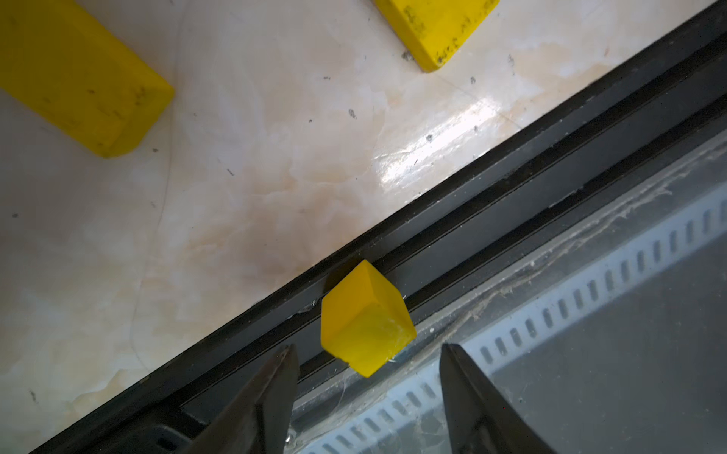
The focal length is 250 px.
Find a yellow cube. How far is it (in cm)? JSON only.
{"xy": [367, 327], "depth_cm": 10.4}
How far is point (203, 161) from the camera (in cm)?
10.3
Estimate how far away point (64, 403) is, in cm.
13.0
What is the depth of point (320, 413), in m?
0.159
